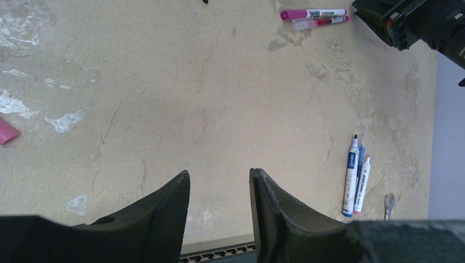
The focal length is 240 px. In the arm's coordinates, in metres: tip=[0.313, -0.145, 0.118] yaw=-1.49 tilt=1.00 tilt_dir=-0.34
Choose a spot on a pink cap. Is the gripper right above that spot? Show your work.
Pink cap: at (289, 15)
Going straight down, the gripper lands at: (170, 159)
Error right in the image ≈ 0.147 m
Error up in the image ≈ 0.185 m
Image right, in the arm's axes = (cos(yaw), sin(yaw)) = (cos(-1.49), sin(-1.49)) = (0.081, -0.997)
Image up, in the arm's axes = (-sin(yaw), cos(yaw)) = (0.997, 0.081)
Move = error right · image right + error up · image up = 0.147 · (0.081, -0.997) + 0.185 · (0.997, 0.081) = (0.196, -0.132) m
New position = tip + move = (0.313, -0.145) + (0.196, -0.132) = (0.509, -0.277) m
Distance to move = √(0.196² + (-0.132)²) = 0.236 m
Lined up (within 0.02 m)? 0.236 ≥ 0.02, so no
